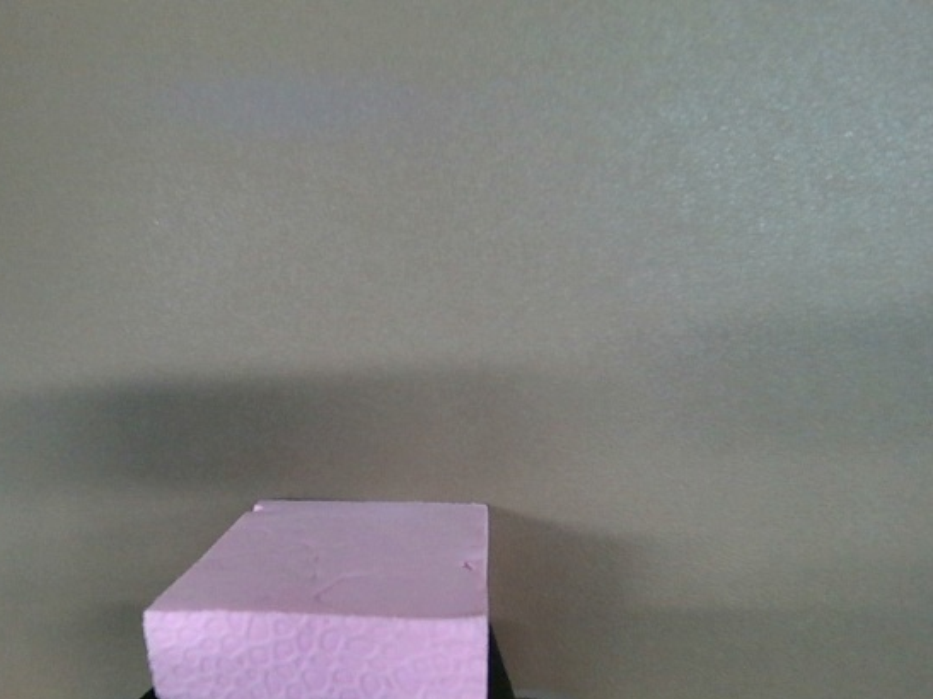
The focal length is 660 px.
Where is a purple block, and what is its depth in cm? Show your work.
Pixel: (316, 648)
Edge pixels: (149, 659), (486, 659)
Span in the image = 486 - 149 = 337 px
Actual span ≈ 5.7 cm
Depth = focal length · actual span / span in the image = 660 · 5.7 / 337 = 11.2 cm
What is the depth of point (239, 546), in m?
0.138
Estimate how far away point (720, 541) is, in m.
0.157
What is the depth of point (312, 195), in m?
0.162
